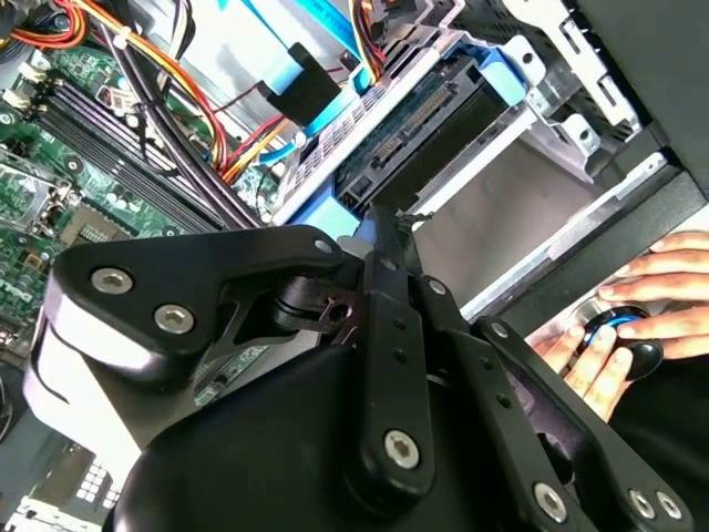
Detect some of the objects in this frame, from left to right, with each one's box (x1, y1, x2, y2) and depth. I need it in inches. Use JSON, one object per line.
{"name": "green motherboard", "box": [0, 47, 278, 361], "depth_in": 11.6}
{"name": "orange wire bundle", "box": [11, 0, 90, 49], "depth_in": 8.8}
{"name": "orange wire bundle", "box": [60, 0, 228, 172], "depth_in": 9.2}
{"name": "orange wire bundle", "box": [223, 114, 288, 185], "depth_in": 9.2}
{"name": "blue flat cable", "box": [257, 142, 296, 165], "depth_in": 9.6}
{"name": "blue flat cable", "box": [263, 53, 304, 95], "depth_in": 3.7}
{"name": "blue flat cable", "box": [305, 90, 356, 137], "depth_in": 8.4}
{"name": "orange wire bundle", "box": [348, 0, 386, 84], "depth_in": 7.2}
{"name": "blue flat cable", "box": [352, 66, 374, 95], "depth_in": 8.1}

